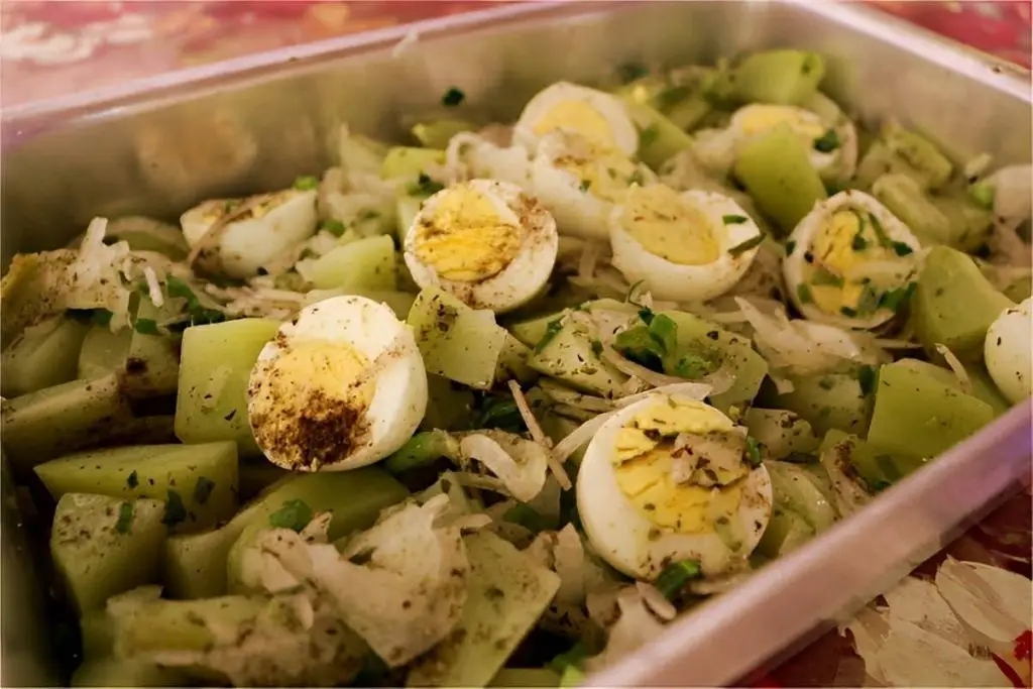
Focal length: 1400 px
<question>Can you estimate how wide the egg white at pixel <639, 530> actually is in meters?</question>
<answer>0.042 meters</answer>
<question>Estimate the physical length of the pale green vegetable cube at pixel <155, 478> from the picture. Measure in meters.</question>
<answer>0.047 meters</answer>
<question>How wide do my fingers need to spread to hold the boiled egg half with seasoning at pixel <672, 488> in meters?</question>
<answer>0.043 meters</answer>
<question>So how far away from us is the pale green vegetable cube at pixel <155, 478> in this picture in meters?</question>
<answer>0.324 meters</answer>
